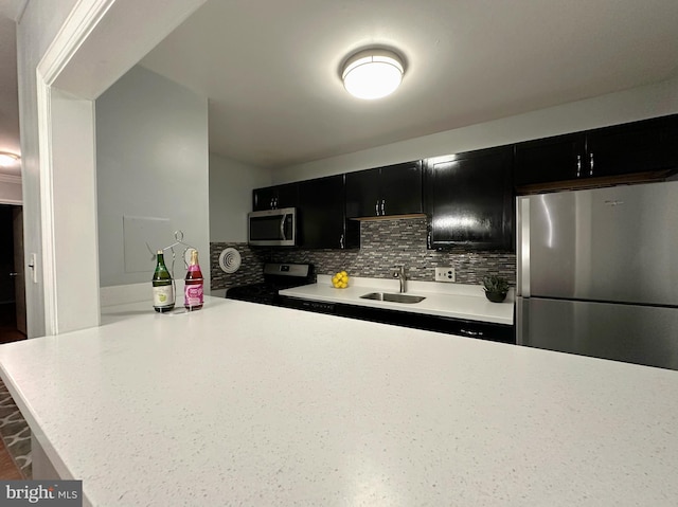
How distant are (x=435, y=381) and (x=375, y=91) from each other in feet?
4.91

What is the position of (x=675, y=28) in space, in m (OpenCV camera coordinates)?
(1.51, -1.01, 1.29)

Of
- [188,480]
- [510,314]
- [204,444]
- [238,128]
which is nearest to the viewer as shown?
[188,480]

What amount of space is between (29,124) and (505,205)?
252 centimetres

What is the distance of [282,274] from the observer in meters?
3.40

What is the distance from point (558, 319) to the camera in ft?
5.14

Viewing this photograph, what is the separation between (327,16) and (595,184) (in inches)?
77.2

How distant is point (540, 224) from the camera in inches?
63.3

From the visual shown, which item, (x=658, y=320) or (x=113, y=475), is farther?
(x=658, y=320)

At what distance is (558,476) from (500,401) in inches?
6.7

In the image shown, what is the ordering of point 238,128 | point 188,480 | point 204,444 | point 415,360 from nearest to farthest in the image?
1. point 188,480
2. point 204,444
3. point 415,360
4. point 238,128

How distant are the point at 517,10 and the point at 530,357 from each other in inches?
53.9

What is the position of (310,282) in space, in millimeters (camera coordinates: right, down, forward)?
(-322, 328, 3316)

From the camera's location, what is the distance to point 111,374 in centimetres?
65

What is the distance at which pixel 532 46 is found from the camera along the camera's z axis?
4.58 ft

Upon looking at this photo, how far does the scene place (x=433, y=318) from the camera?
1968 mm

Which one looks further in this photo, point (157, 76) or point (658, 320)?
point (157, 76)

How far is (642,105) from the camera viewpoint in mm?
1780

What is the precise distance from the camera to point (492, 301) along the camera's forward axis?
213 cm

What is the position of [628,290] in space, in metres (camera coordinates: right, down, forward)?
(1.42, 0.18, 1.42)

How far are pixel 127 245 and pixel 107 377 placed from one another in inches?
40.0

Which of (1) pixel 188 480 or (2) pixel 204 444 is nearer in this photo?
(1) pixel 188 480

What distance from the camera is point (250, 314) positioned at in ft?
3.80
